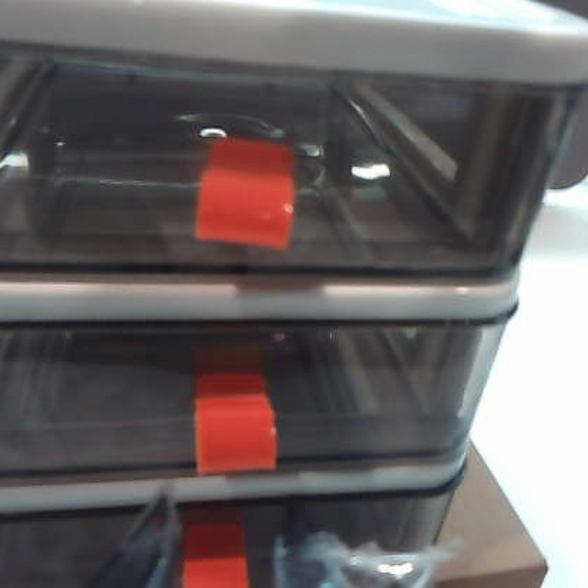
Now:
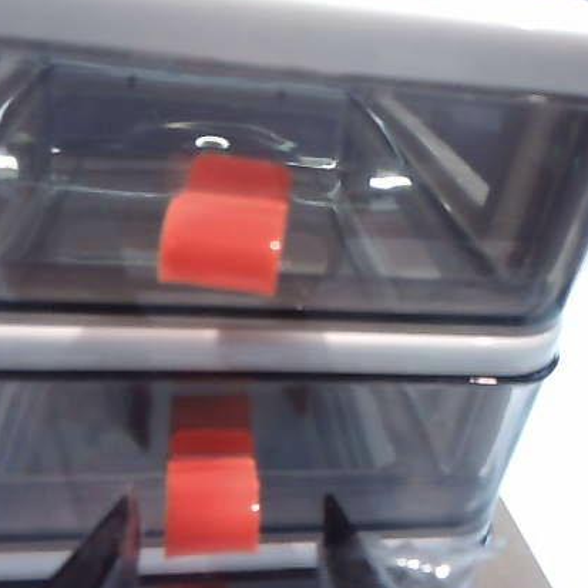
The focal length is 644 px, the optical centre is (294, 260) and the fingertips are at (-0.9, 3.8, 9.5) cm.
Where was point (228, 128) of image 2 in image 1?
[225, 119]
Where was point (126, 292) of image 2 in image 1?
[151, 254]
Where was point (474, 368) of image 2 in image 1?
[449, 312]
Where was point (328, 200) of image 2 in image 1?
[314, 188]
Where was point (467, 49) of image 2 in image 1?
[433, 47]
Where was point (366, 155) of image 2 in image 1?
[348, 142]
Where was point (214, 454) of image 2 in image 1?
[234, 392]
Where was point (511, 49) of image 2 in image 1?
[470, 46]
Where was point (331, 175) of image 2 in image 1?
[316, 163]
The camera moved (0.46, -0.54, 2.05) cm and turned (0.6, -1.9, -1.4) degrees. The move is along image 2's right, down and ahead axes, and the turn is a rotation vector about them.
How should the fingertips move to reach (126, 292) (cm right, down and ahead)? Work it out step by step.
Same point in image 1: (151, 254)
Lens distortion: small
With the camera's turn undone = (151, 254) rotated by (-0.6, 1.9, 1.4) degrees = (173, 258)
Shift in x = 173 - 126 = 47 px
Pixels from centre = 173 - 294 = -121 px
Depth = (focal length · move right - pixels from centre · move ahead) / shift = (644 · 0.46 - (-121) · 2.05) / 47 = (296.24 - (-248.05)) / 47 = 544.29 / 47 = 11.6 cm
Right of the camera = (x - centre x) · depth / focal length = (126 - 294) · 11.6 / 644 = -3.0 cm
Down from the camera = (y - centre y) · depth / focal length = (292 - 260) · 11.6 / 644 = 0.6 cm
From the fingertips = (right, down, depth) - fingertips = (-3.0, 0.6, 11.6) - (-0.9, 3.8, 9.5) = (-2.1, -3.2, 2.1) cm
If I closed now, would that point be between the fingertips? no
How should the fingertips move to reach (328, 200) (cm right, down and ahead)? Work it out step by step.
Same point in image 1: (314, 188)
Lens distortion: small
With the camera's turn undone = (314, 188) rotated by (-0.6, 1.9, 1.4) degrees = (337, 195)
Shift in x = 337 - 328 = 9 px, too small to triangulate
Depth by eye ≈ 10.3 cm
Right of the camera = (x - centre x) · depth / focal length = (328 - 294) · 10.3 / 644 = 0.5 cm
Down from the camera = (y - centre y) · depth / focal length = (200 - 260) · 10.3 / 644 = -1.0 cm
From the fingertips = (right, down, depth) - fingertips = (0.5, -1.0, 10.3) - (-0.9, 3.8, 9.5) = (1.4, -4.8, 0.8) cm
If I closed now, would that point be between the fingertips? no
